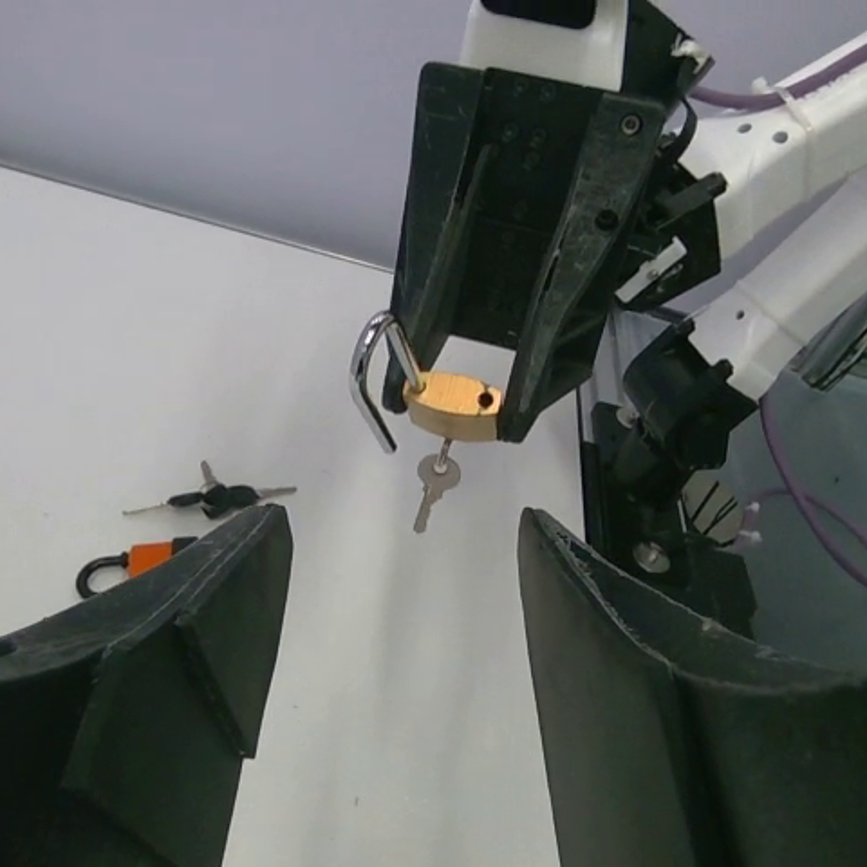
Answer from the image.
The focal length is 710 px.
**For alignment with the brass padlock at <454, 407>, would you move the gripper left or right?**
right

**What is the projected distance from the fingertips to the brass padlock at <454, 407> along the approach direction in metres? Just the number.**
0.060

